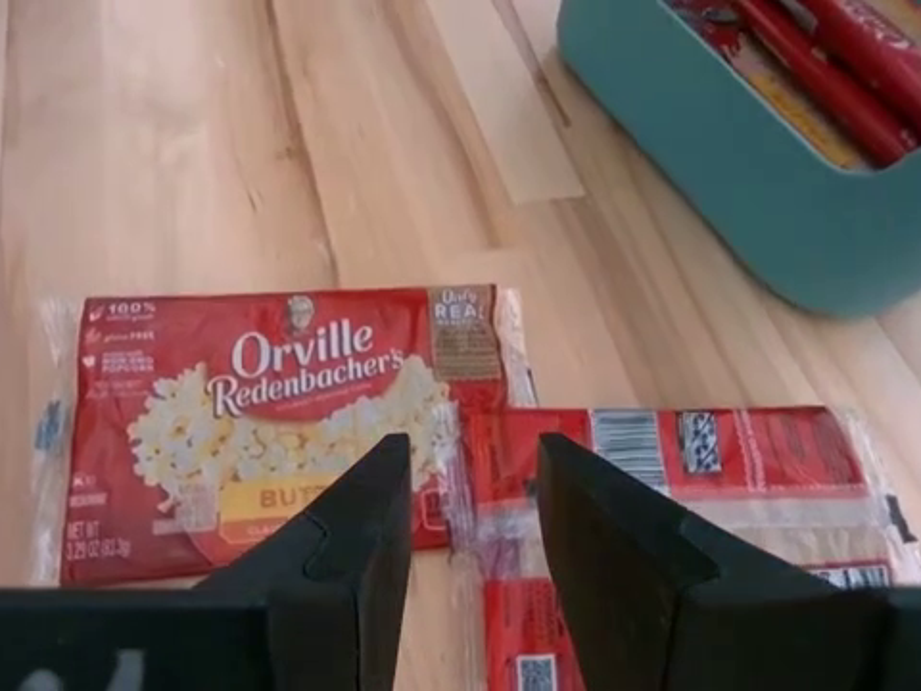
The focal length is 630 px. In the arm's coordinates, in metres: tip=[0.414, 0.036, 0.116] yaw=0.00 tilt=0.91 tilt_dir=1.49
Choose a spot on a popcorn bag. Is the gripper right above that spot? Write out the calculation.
Popcorn bag: at (244, 390)
Where the gripper would land: (408, 587)
Gap right in the image ≈ -0.063 m
Gap up in the image ≈ 0.063 m
Image right, in the arm's axes = (cos(yaw), sin(yaw)) = (cos(0.00), sin(0.00)) = (1.000, 0.000)
Image up, in the arm's axes = (-sin(yaw), cos(yaw)) = (0.000, 1.000)
Move = gap right · image right + gap up · image up = -0.063 · (1.000, 0.000) + 0.063 · (0.000, 1.000) = (-0.063, 0.063) m
Target = tip + move = (0.414, 0.036) + (-0.063, 0.063) = (0.351, 0.099) m
Distance to move = √((-0.063)² + 0.063²) = 0.089 m
Lined up (within 0.02 m)? 0.089 ≥ 0.02, so no
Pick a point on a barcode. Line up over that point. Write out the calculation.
Barcode: at (624, 428)
Where the gripper would land: (408, 587)
Gap right in the image ≈ 0.079 m
Gap up in the image ≈ 0.055 m
Image right, in the arm's axes = (cos(yaw), sin(yaw)) = (cos(0.00), sin(0.00)) = (1.000, 0.000)
Image up, in the arm's axes = (-sin(yaw), cos(yaw)) = (0.000, 1.000)
Move = gap right · image right + gap up · image up = 0.079 · (1.000, 0.000) + 0.055 · (0.000, 1.000) = (0.079, 0.055) m
Target = tip + move = (0.414, 0.036) + (0.079, 0.055) = (0.493, 0.091) m
Distance to move = √(0.079² + 0.055²) = 0.096 m
Lined up before moving (within 0.02 m)? 0.096 ≥ 0.02, so no
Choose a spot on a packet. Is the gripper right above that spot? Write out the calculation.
Packet: at (774, 469)
Where the gripper would land: (408, 587)
Gap right in the image ≈ 0.141 m
Gap up in the image ≈ 0.044 m
Image right, in the arm's axes = (cos(yaw), sin(yaw)) = (cos(0.00), sin(0.00)) = (1.000, 0.000)
Image up, in the arm's axes = (-sin(yaw), cos(yaw)) = (0.000, 1.000)
Move = gap right · image right + gap up · image up = 0.141 · (1.000, 0.000) + 0.044 · (0.000, 1.000) = (0.141, 0.044) m
Target = tip + move = (0.414, 0.036) + (0.141, 0.044) = (0.555, 0.080) m
Distance to move = √(0.141² + 0.044²) = 0.148 m
Lined up (within 0.02 m)? 0.148 ≥ 0.02, so no
